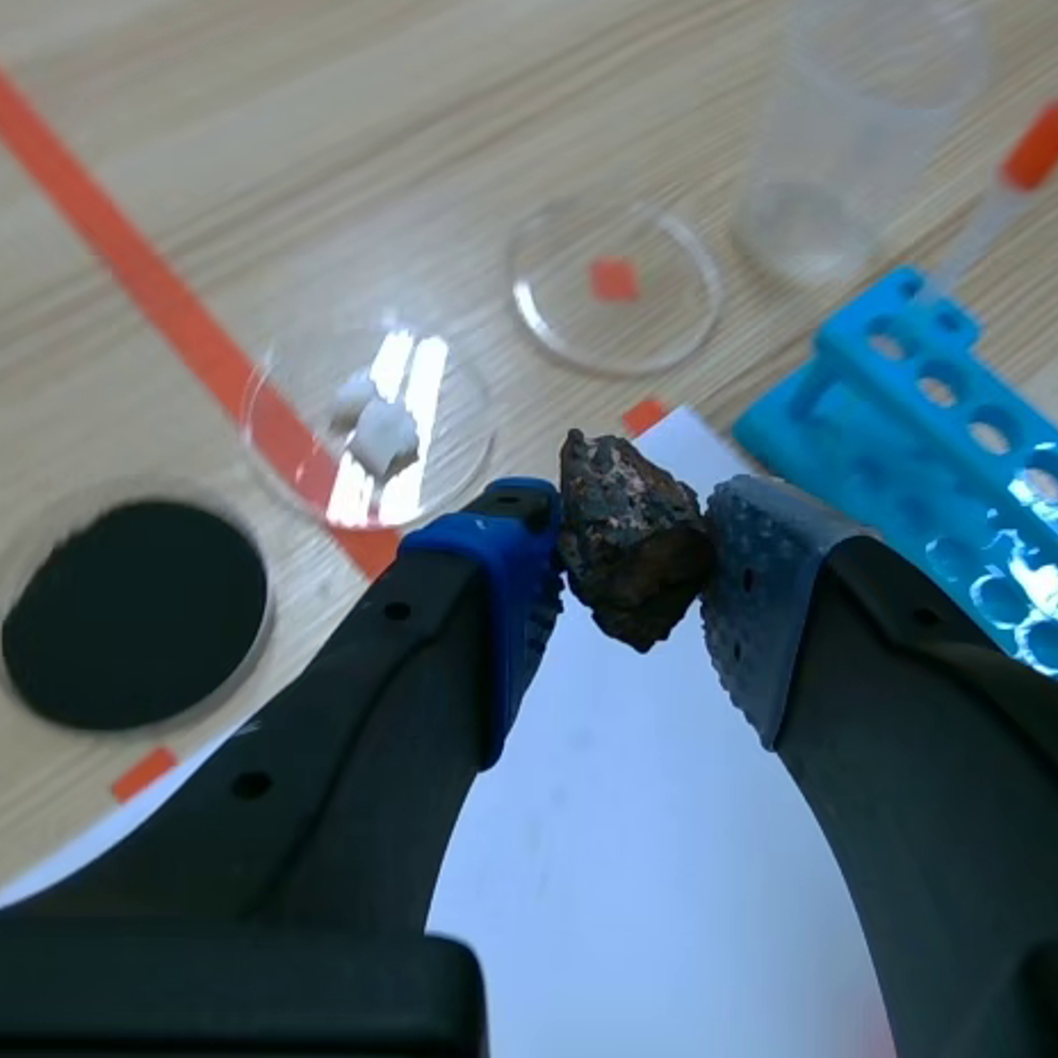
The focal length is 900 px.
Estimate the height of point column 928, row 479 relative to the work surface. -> It's 0.035 metres up.
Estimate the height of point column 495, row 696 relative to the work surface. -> Its height is 0.168 metres.
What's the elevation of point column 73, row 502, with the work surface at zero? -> It's 0.000 metres up.
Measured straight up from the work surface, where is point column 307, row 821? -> It's 0.211 metres up.
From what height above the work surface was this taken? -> It's 0.289 metres up.
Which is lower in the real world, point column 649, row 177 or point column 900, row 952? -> It's point column 649, row 177.
